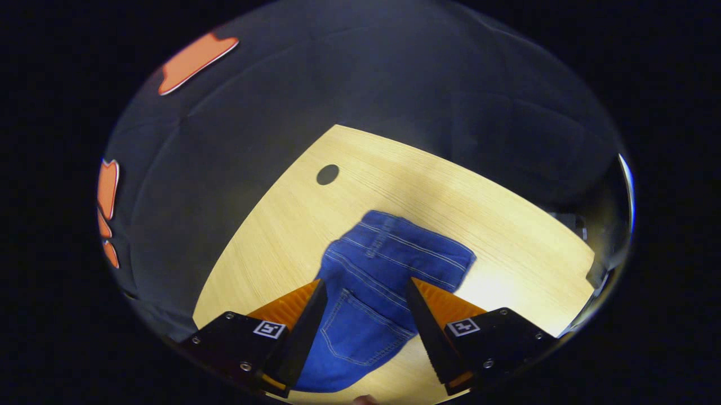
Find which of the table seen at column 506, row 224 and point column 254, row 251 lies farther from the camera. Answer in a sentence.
My answer is point column 254, row 251.
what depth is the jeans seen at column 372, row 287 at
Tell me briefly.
19.9 cm from the camera.
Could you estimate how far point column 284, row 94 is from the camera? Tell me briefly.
Around 26.8 cm.
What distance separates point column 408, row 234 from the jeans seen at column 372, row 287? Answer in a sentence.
It's about 8.7 cm.
